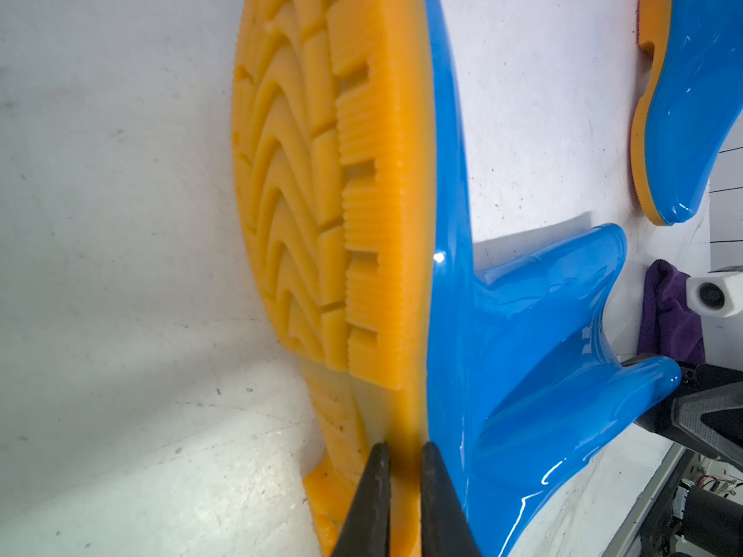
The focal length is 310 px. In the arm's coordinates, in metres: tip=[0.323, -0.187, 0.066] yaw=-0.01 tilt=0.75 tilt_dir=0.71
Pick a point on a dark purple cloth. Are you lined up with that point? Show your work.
Dark purple cloth: at (671, 335)
Going straight down, the gripper lands at: (392, 455)
Gap right in the image ≈ 0.364 m
Gap up in the image ≈ -0.006 m (as if seen from straight overhead; perspective puts the point's pixel above the landing spot)
Image right, in the arm's axes = (cos(yaw), sin(yaw)) = (cos(-0.01), sin(-0.01)) = (1.000, -0.010)
Image up, in the arm's axes = (-sin(yaw), cos(yaw)) = (0.010, 1.000)
Move = gap right · image right + gap up · image up = 0.364 · (1.000, -0.010) + (-0.006) · (0.010, 1.000) = (0.364, -0.010) m
New position = tip + move = (0.323, -0.187) + (0.364, -0.010) = (0.687, -0.197) m
Distance to move = √(0.364² + (-0.010)²) = 0.364 m
Lined up (within 0.02 m)? 0.364 ≥ 0.02, so no
